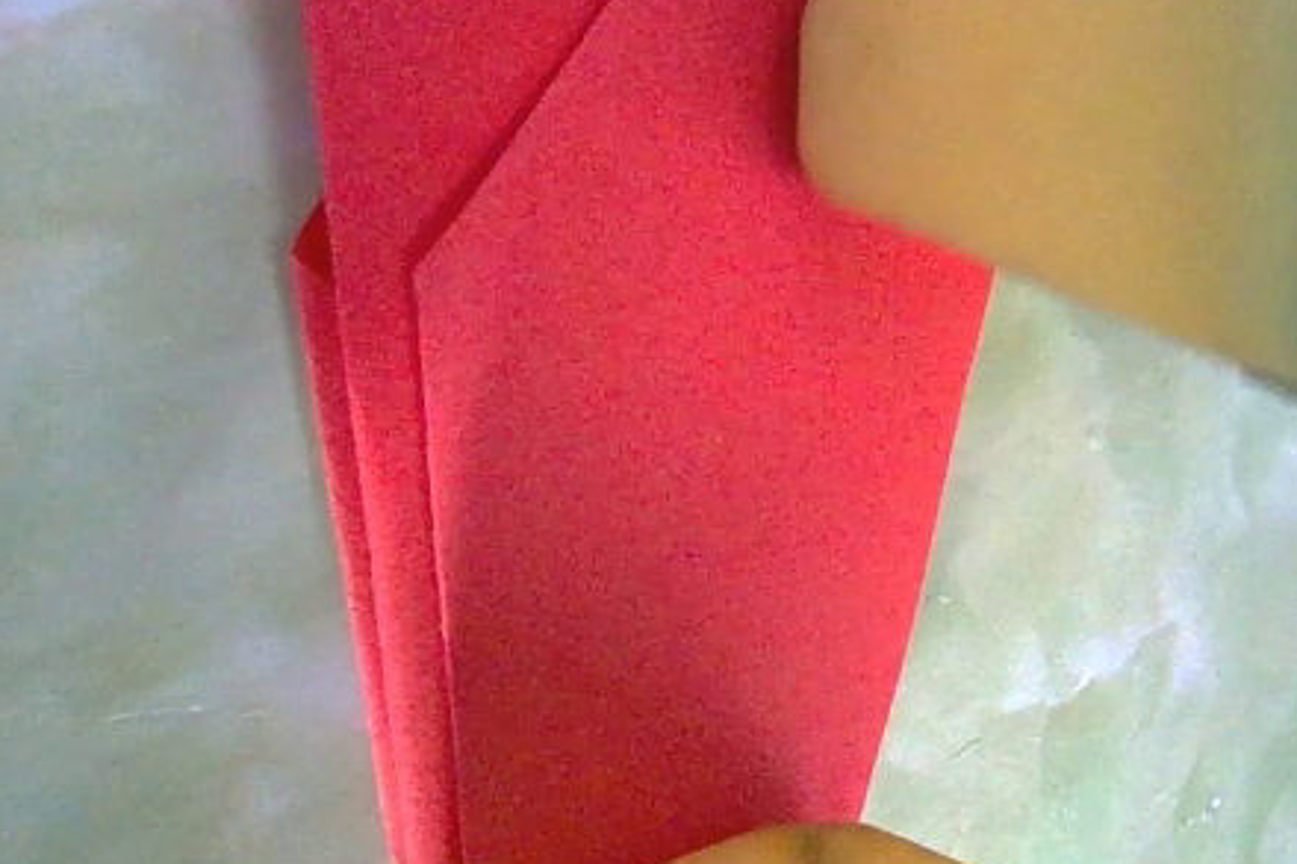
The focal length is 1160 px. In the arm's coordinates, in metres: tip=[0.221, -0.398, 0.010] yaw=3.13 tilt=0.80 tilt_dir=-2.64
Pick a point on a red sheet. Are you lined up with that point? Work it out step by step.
Red sheet: pixel (694, 373)
Where the gripper would land, going straight down: (809, 815)
Error right in the image ≈ -0.012 m
Error up in the image ≈ 0.037 m
Image right, in the arm's axes = (cos(yaw), sin(yaw)) = (cos(3.13), sin(3.13)) = (-1.000, 0.012)
Image up, in the arm's axes = (-sin(yaw), cos(yaw)) = (-0.012, -1.000)
Move = error right × image right + error up × image up = -0.012 × (-1.000, 0.012) + 0.037 × (-0.012, -1.000) = (0.012, -0.037) m
Target = tip + move = (0.221, -0.398) + (0.012, -0.037) = (0.233, -0.435) m
Distance to move = √(0.012² + (-0.037)²) = 0.039 m
Lined up (within 0.02 m)? 0.039 ≥ 0.02, so no
